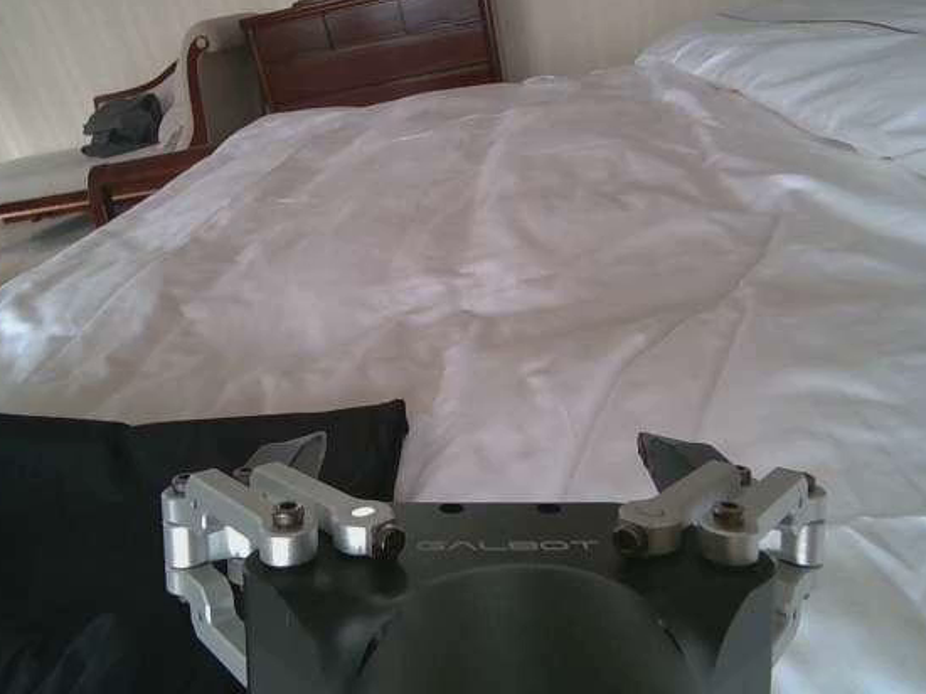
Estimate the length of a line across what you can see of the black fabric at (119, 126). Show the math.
Physical size ≈ 39.8 cm
Edges: (85, 133), (161, 118)
Size in pixels = √((161 - 85)² + (133 - 118)²) = 77 px
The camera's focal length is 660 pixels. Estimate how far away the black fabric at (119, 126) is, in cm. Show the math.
Distance = focal length · physical size / size in pixels = 660 · 39.8 / 77 = 341.1 cm
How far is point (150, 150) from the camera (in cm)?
324.3
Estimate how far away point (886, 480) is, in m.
0.319
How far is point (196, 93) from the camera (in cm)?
296.9
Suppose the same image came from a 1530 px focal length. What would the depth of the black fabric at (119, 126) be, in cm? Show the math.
Distance = focal length · physical size / size in pixels = 1530 · 39.8 / 77 = 790.8 cm
